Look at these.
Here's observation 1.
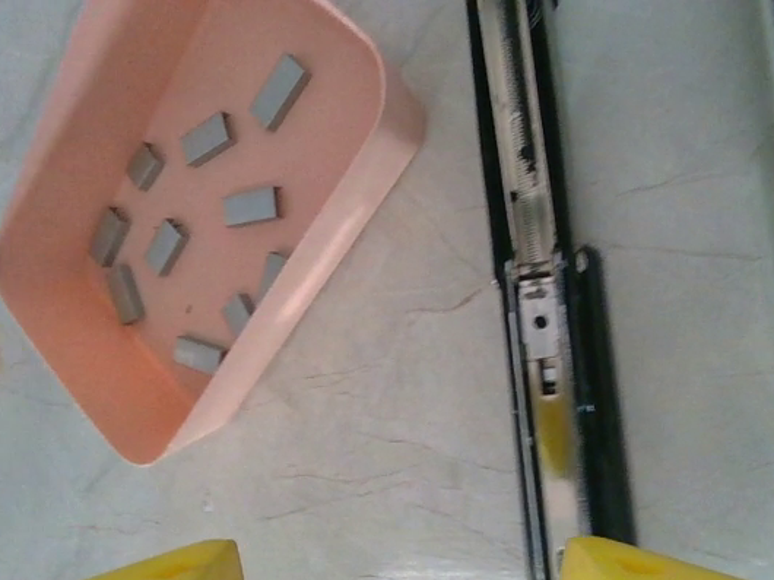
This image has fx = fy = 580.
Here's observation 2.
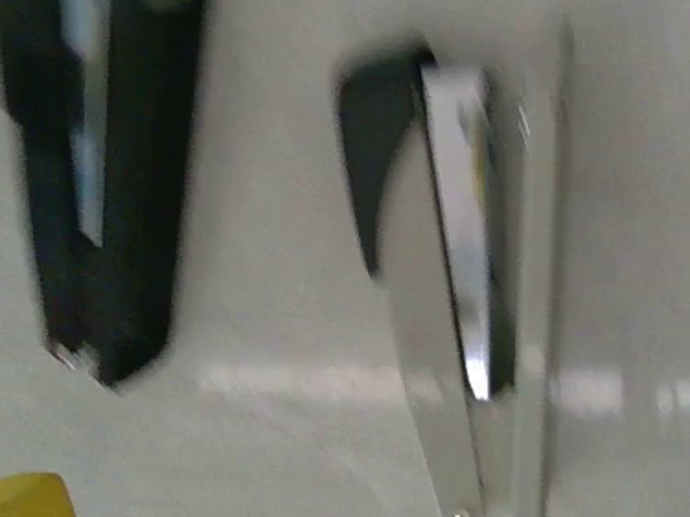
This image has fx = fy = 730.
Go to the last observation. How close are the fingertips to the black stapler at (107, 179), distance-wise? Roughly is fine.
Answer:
0.17 m
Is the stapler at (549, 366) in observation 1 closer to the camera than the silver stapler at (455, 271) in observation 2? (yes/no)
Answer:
Yes
